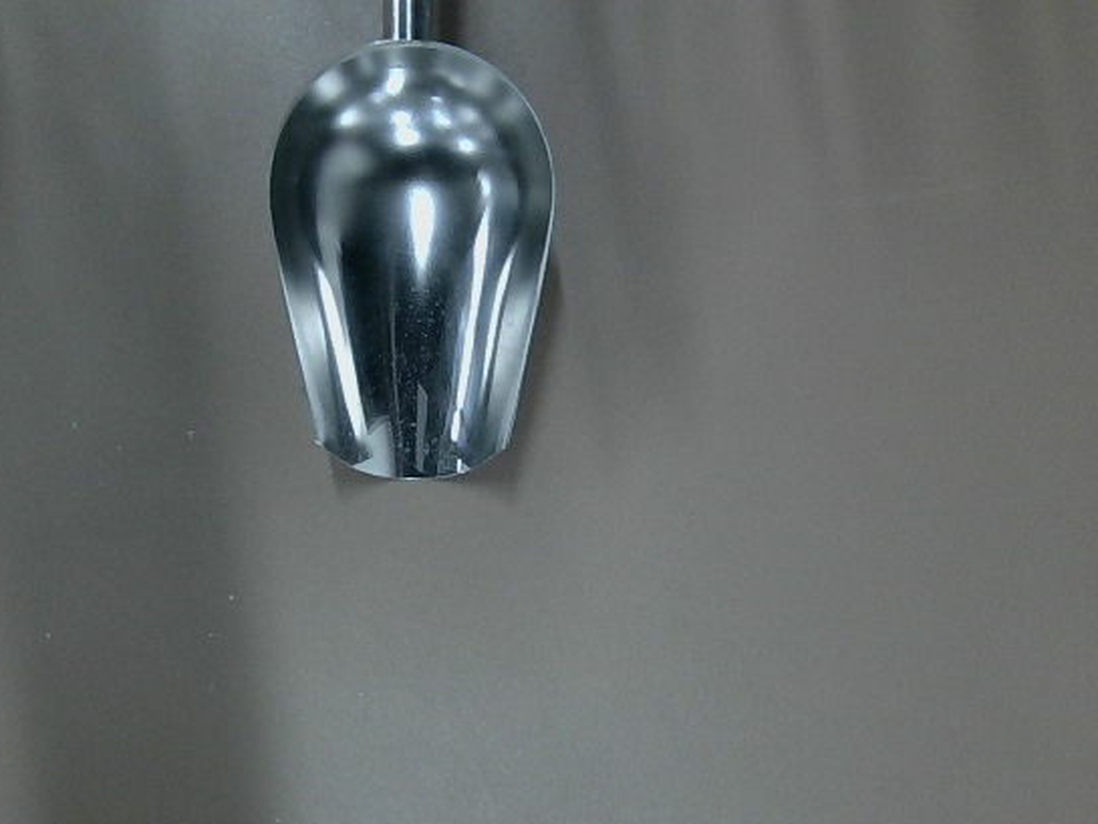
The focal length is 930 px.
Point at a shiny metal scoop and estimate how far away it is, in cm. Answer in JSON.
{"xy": [409, 176], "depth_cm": 31.0}
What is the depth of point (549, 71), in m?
0.350
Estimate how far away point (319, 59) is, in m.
0.349
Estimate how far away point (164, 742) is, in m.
0.352
